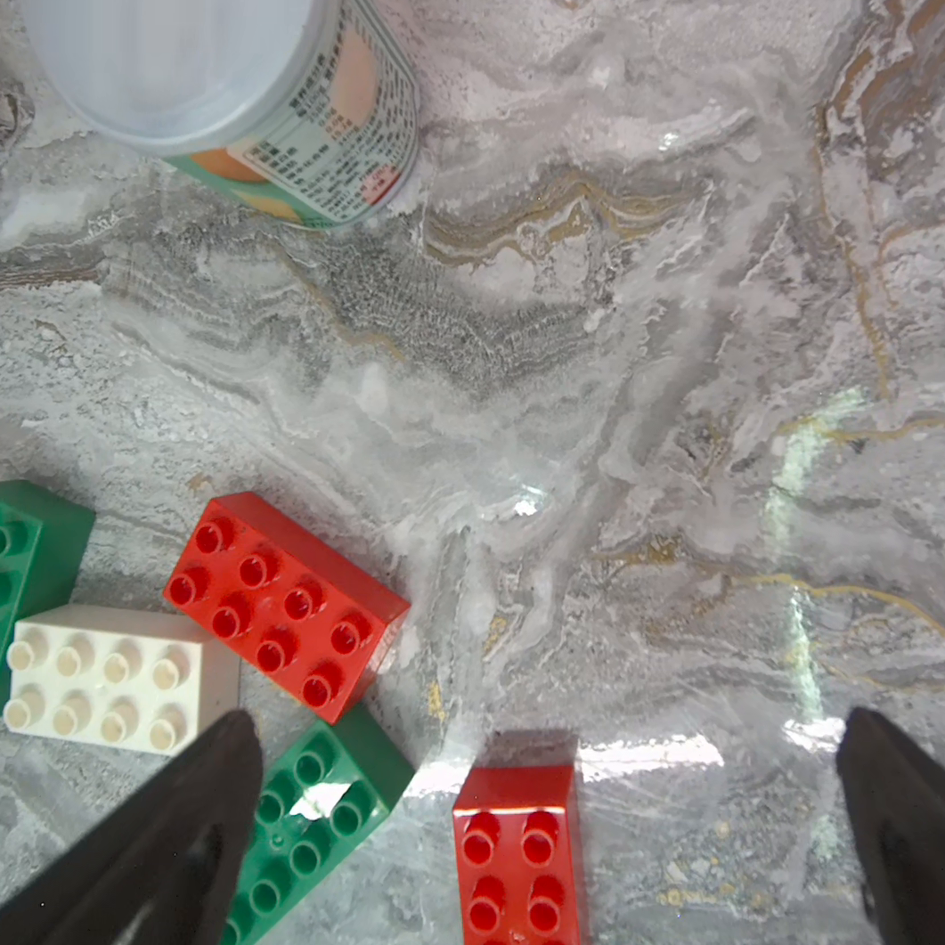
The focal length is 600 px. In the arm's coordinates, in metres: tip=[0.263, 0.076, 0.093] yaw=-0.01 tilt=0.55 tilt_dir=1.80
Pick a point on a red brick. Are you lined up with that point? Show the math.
Red brick: pixel (517, 854)
Where the gripper would land: (588, 611)
Gap right in the image ≈ -0.018 m
Gap up in the image ≈ -0.057 m
Image right, in the arm's axes = (cos(yaw), sin(yaw)) = (cos(-0.01), sin(-0.01)) = (1.000, -0.010)
Image up, in the arm's axes = (-sin(yaw), cos(yaw)) = (0.010, 1.000)
Move = gap right × image right + gap up × image up = -0.018 × (1.000, -0.010) + (-0.057) × (0.010, 1.000) = (-0.019, -0.057) m
Target = tip + move = (0.263, 0.076) + (-0.019, -0.057) = (0.244, 0.019) m
Length of the move = √((-0.019)² + (-0.057)²) = 0.060 m
Lined up (within 0.02 m)? 0.060 ≥ 0.02, so no
